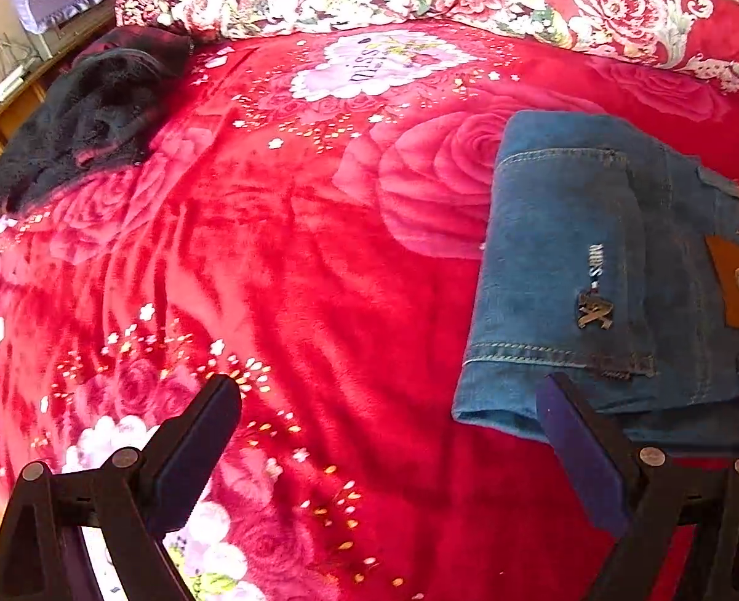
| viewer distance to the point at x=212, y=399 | 10 cm |
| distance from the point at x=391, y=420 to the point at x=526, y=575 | 11 cm |
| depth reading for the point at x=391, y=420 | 19 cm |
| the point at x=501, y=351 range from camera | 17 cm |
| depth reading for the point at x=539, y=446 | 17 cm |
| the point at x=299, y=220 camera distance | 28 cm |
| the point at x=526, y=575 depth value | 14 cm |
